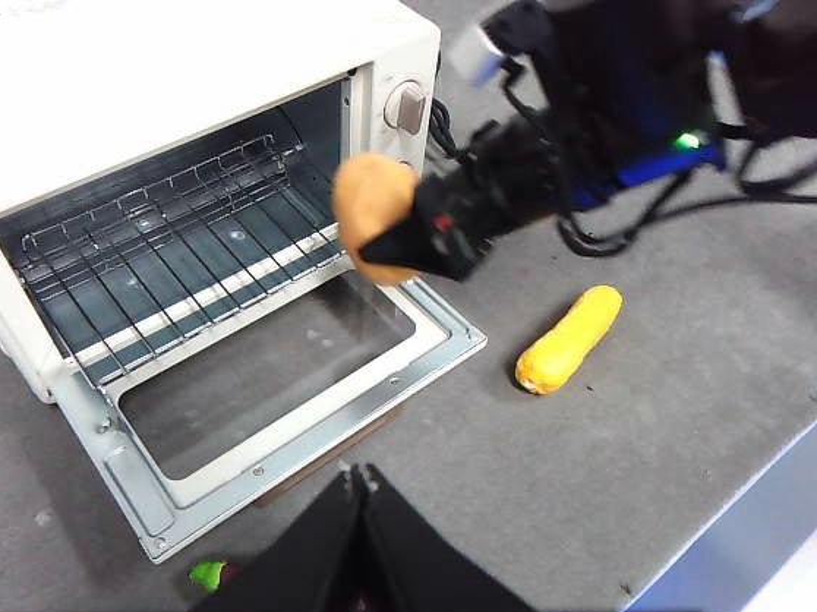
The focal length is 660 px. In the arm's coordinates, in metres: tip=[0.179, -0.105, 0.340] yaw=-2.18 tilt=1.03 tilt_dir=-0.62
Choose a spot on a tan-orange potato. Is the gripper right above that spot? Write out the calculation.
Tan-orange potato: pixel (374, 215)
Going straight down, the gripper lands: below the picture
Gap right in the picture ≈ 0.009 m
Gap up in the picture ≈ 0.266 m
Picture right, in the arm's axes = (cos(yaw), sin(yaw)) = (cos(-2.18), sin(-2.18)) = (-0.572, -0.820)
Picture up, in the arm's axes = (-sin(yaw), cos(yaw)) = (0.820, -0.572)
Move = gap right × picture right + gap up × picture up = 0.009 × (-0.572, -0.820) + 0.266 × (0.820, -0.572) = (0.213, -0.160) m
Goal = tip + move = (0.179, -0.105) + (0.213, -0.160) = (0.392, -0.265) m
Length of the move = √(0.213² + (-0.160)²) = 0.266 m
Lined up (within 0.02 m)? 0.266 ≥ 0.02, so no
